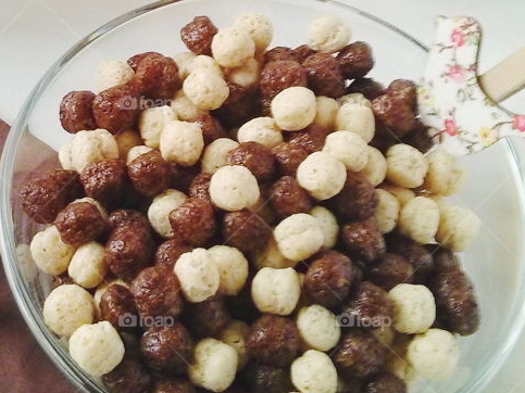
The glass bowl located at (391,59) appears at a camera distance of 387 millimetres.
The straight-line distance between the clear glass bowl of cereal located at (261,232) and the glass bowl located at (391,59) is 75 millimetres.
